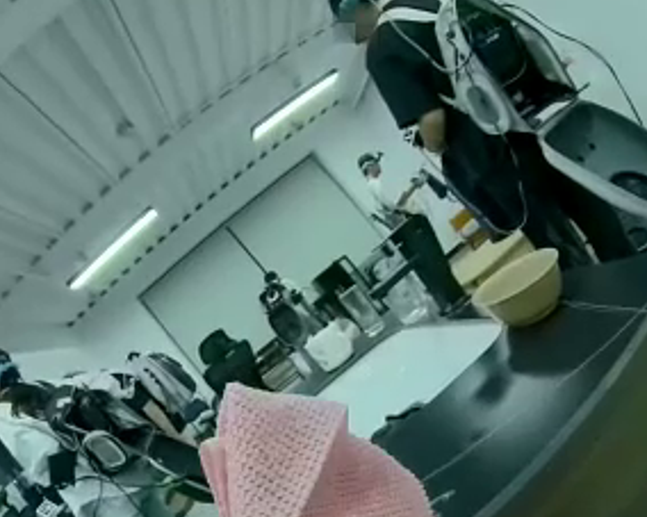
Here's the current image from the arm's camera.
Prompt: What's the range from the camera to point (256,242)?
Response: About 16.2 feet.

Prompt: What is the distance between the camera and point (304,67)?
Response: 12.5 feet.

Prompt: Give the depth of point (199,238) relative to the camera.
Response: Close to 15.5 feet.

